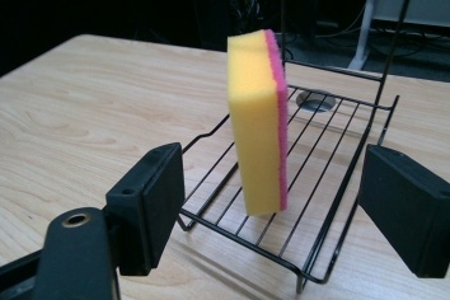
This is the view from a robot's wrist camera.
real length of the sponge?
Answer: 12.4 centimetres
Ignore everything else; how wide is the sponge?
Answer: 2.9 centimetres
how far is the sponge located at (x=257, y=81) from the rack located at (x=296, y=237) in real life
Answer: 14.5 centimetres
